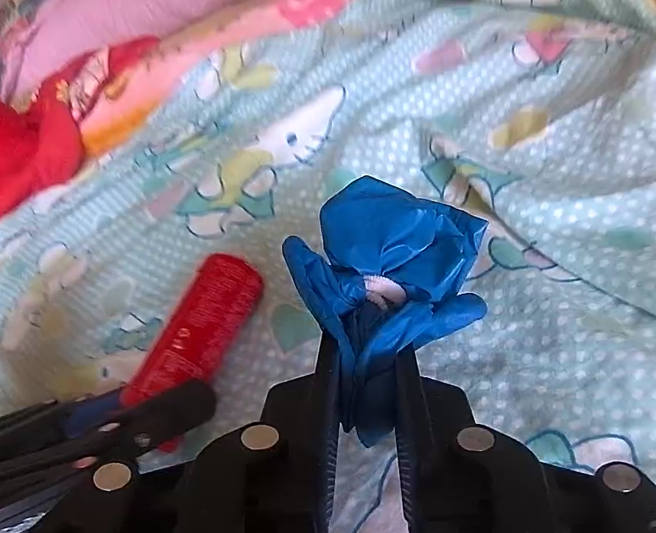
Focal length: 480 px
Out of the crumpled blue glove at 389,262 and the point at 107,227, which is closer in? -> The crumpled blue glove at 389,262
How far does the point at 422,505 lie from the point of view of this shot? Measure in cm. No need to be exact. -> Around 7 centimetres
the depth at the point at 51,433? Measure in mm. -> Around 176 millimetres
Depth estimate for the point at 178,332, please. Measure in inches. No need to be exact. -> Around 8 inches
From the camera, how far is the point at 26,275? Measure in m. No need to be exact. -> Around 0.37 metres
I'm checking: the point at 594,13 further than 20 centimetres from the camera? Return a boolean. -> True
